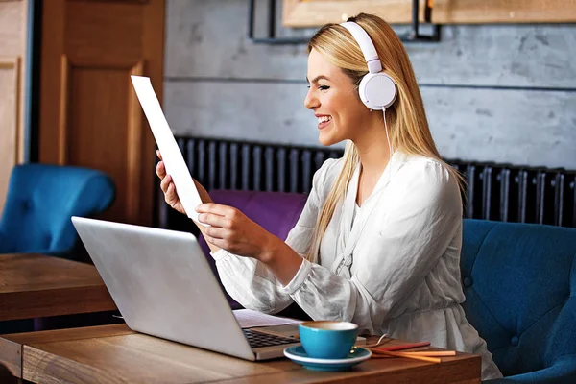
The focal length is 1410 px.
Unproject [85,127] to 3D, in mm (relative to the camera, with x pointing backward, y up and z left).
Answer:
(-5716, 262, 818)

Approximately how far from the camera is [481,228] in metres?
3.33

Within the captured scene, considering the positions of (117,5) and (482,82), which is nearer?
(482,82)

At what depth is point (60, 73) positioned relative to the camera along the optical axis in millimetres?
5587

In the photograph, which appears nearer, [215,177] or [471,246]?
[471,246]

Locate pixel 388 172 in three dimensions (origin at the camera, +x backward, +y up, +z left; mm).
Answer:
(-2738, 38, -195)

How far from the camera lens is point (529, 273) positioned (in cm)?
311

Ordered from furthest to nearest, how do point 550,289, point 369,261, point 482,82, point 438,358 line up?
point 482,82, point 550,289, point 369,261, point 438,358

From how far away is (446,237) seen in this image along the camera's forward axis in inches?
104

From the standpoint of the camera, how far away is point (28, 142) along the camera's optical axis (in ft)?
18.2

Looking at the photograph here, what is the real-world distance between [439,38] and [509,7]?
0.45 m

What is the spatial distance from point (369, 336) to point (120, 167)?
362 centimetres

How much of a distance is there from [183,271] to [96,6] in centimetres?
373

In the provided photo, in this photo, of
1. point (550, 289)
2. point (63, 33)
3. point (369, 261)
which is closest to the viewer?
point (369, 261)

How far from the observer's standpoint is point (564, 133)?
14.0ft

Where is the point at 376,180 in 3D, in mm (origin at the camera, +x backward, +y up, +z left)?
(-2828, 24, -178)

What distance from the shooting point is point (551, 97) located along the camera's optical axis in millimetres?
4299

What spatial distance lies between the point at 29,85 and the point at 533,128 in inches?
83.3

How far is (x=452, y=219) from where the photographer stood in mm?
2639

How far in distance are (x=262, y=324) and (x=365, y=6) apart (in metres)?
2.68

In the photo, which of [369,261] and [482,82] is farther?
[482,82]

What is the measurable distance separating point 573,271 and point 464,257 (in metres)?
0.36

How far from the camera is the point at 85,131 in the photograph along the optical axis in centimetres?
572
